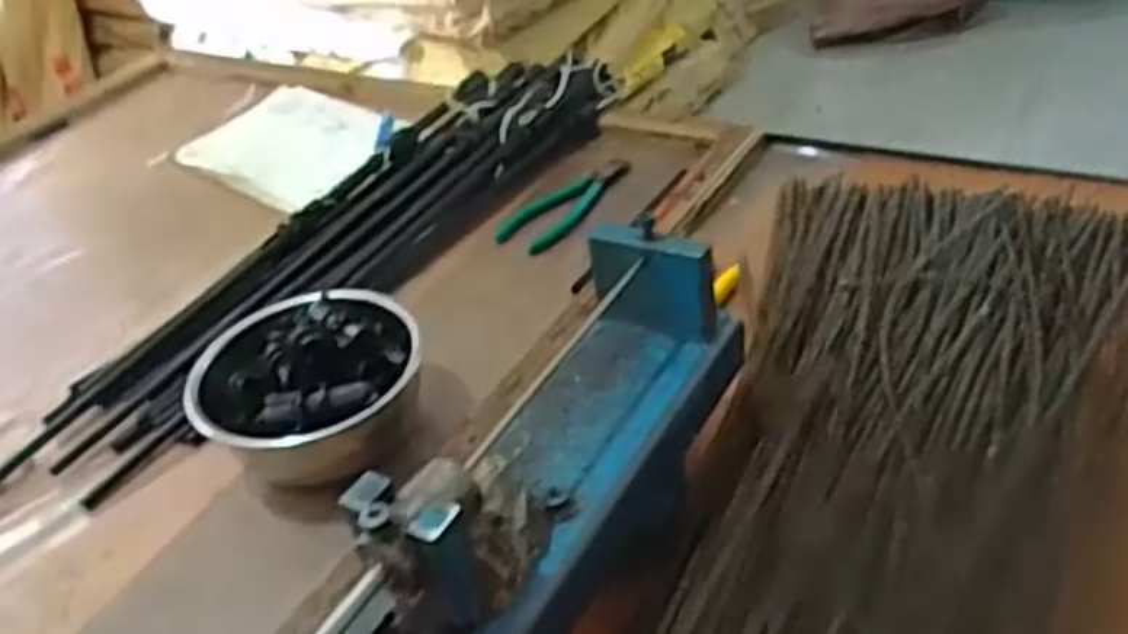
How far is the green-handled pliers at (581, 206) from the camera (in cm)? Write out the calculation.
Edge pixels: (499, 244), (624, 161)
Real span parallel to the image plane ≈ 13.3 cm
Span in pixels = √((624 − 499)² + (244 − 161)²) = 150 px
Focal length ≈ 990 px
Depth = focal length × real span / span in pixels = 990 × 13.3 / 150 = 87.8 cm
